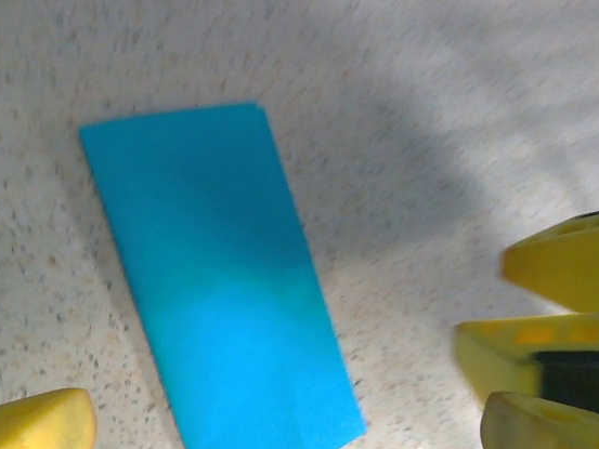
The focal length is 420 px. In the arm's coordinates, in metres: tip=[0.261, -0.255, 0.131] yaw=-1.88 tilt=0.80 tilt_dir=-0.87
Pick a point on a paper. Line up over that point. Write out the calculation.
Paper: pixel (221, 314)
Spot straight below the gripper: (166, 371)
Offset right in the image ≈ 0.026 m
Offset up in the image ≈ 0.027 m
Image right, in the arm's axes = (cos(yaw), sin(yaw)) = (cos(-1.88), sin(-1.88)) = (-0.304, -0.953)
Image up, in the arm's axes = (-sin(yaw), cos(yaw)) = (0.953, -0.304)
Move = offset right · image right + offset up · image up = 0.026 · (-0.304, -0.953) + 0.027 · (0.953, -0.304) = (0.018, -0.033) m
Target = tip + move = (0.261, -0.255) + (0.018, -0.033) = (0.279, -0.288) m
Length of the move = √(0.018² + (-0.033)²) = 0.038 m
Lined up before moving (within 0.02 m)? 0.038 ≥ 0.02, so no
